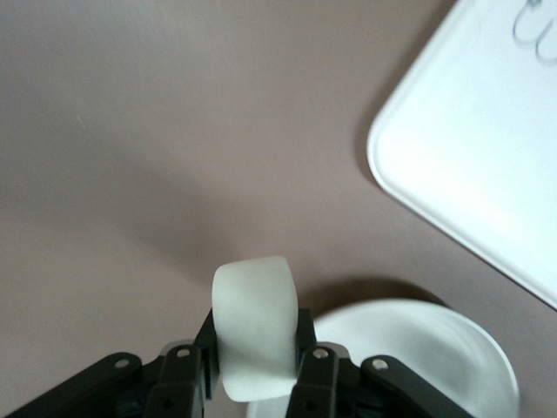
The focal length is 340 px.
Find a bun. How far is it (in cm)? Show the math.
Position in the image: (254, 326)
Opposite edges: (248, 260), (267, 399)
Apparent span = sqrt((267 - 248)**2 + (399 - 260)**2) = 140 px
Physical span ~ 5.7 cm
Distance = focal length * physical span / apparent span = 340 * 5.7 / 140 = 13.8 cm
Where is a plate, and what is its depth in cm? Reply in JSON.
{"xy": [418, 358], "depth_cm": 24.9}
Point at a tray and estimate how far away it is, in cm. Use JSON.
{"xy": [487, 157], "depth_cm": 21.3}
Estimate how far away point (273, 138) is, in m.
0.21
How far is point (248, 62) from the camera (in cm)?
20.1
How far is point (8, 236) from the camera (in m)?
0.22
